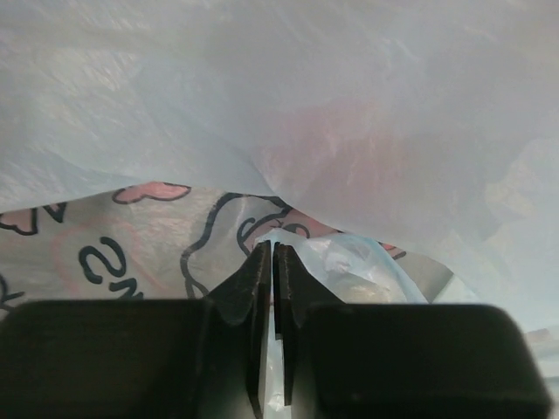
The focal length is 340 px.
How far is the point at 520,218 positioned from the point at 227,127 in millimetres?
240

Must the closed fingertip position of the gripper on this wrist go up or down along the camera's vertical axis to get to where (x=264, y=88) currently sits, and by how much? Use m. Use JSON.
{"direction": "up", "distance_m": 0.091}

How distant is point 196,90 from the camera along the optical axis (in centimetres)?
20.2

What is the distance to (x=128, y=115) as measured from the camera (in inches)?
7.86

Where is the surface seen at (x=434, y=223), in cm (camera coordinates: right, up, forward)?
(11.5, -1.1, 25.6)

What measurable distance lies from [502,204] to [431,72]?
0.121m

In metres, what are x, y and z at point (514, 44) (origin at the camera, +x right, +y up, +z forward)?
(0.156, 0.110, 0.226)

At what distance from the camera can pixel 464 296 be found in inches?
11.36

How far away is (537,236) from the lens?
11.03 inches

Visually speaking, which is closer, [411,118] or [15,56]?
[15,56]

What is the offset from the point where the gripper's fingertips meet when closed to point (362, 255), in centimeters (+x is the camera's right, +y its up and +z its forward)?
(5.5, -1.2, 7.0)

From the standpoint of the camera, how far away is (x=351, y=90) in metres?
0.218

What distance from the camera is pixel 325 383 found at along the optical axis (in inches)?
1.16

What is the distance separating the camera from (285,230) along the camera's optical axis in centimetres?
23.6

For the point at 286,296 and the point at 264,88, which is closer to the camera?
the point at 286,296

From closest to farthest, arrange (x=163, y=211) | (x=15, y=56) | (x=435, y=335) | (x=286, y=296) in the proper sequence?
(x=435, y=335), (x=286, y=296), (x=15, y=56), (x=163, y=211)

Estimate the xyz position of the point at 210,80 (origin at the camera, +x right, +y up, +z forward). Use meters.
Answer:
(-0.042, 0.076, 0.202)

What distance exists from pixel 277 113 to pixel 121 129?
9.4 centimetres

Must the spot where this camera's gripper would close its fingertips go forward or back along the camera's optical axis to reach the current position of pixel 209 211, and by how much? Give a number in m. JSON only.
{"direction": "forward", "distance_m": 0.083}

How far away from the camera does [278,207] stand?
23.9 centimetres

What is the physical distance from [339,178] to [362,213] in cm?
3.0

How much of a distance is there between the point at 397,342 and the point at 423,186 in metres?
0.238

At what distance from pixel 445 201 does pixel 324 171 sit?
0.319 feet

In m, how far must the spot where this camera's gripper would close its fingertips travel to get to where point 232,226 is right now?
0.096

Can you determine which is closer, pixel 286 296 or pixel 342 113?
pixel 286 296

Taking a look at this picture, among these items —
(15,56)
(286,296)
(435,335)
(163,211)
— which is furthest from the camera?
(163,211)

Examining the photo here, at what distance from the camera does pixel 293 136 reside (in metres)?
0.222
